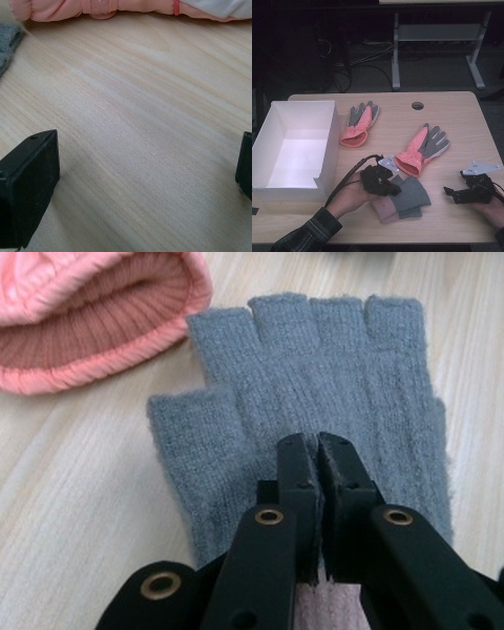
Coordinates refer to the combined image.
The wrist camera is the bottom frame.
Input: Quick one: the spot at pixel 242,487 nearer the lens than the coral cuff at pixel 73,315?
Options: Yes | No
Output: Yes
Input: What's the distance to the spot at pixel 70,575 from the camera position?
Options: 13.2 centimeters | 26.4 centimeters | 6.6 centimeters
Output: 13.2 centimeters
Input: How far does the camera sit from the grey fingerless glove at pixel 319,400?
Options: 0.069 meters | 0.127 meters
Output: 0.127 meters
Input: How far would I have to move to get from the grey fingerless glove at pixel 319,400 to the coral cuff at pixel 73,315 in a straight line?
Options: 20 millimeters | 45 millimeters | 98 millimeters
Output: 98 millimeters
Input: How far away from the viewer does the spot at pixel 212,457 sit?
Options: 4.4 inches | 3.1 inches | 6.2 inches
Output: 4.4 inches
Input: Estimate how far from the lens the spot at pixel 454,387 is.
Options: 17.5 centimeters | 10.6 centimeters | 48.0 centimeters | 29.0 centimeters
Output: 17.5 centimeters
